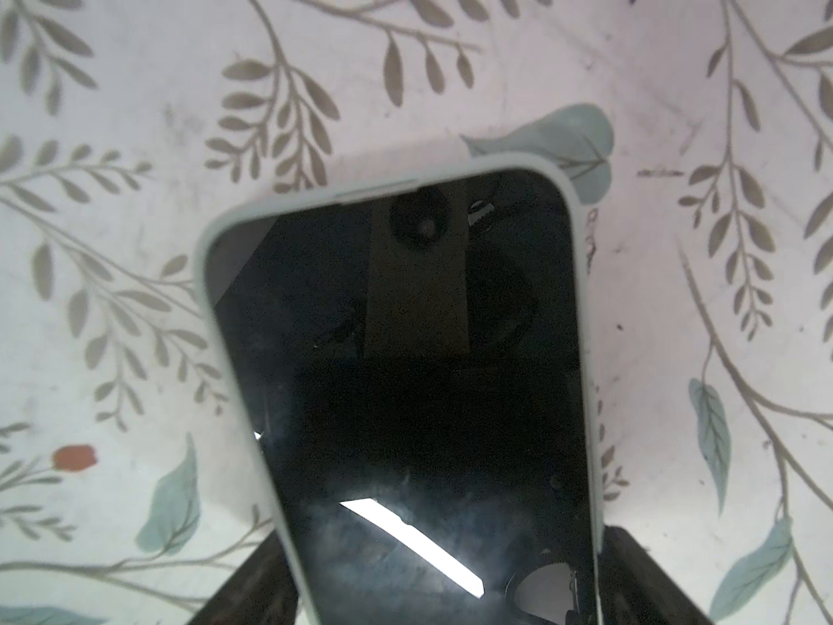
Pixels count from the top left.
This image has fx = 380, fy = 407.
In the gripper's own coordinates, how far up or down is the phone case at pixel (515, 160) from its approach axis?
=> up: 8 centimeters
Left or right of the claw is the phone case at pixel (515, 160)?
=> right
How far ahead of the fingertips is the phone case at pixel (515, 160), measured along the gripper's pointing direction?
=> 2 centimeters
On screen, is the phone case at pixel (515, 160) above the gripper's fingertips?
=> yes
